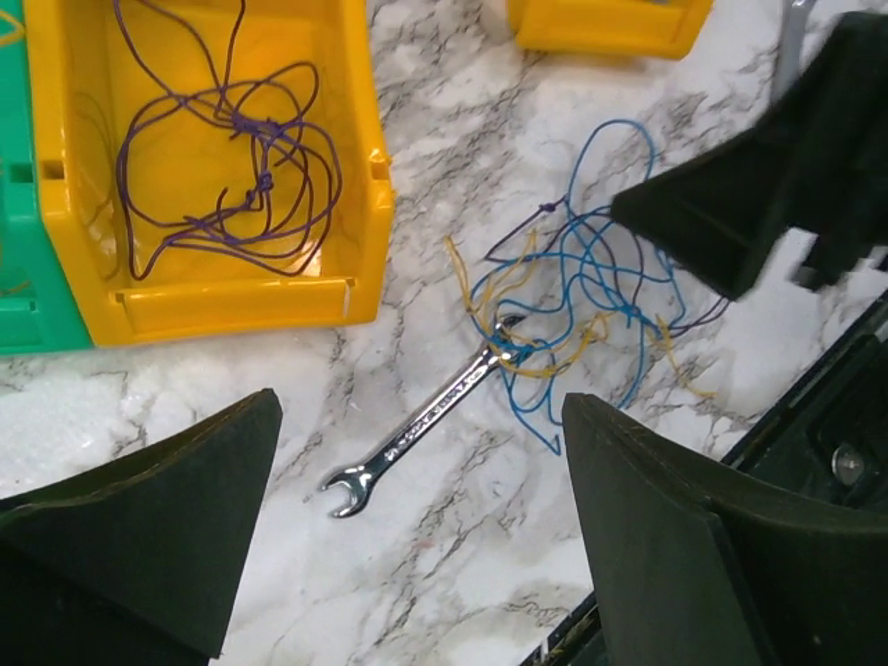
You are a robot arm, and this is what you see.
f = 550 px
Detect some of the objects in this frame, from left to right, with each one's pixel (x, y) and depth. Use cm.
- green plastic bin: [39, 312]; 20.4 cm
- yellow plastic bin: [88, 85]; 21.0 cm
- purple string: [249, 229]; 27.2 cm
- silver wrench: [360, 480]; 28.0 cm
- yellow string: [494, 290]; 31.7 cm
- blue string: [582, 253]; 33.9 cm

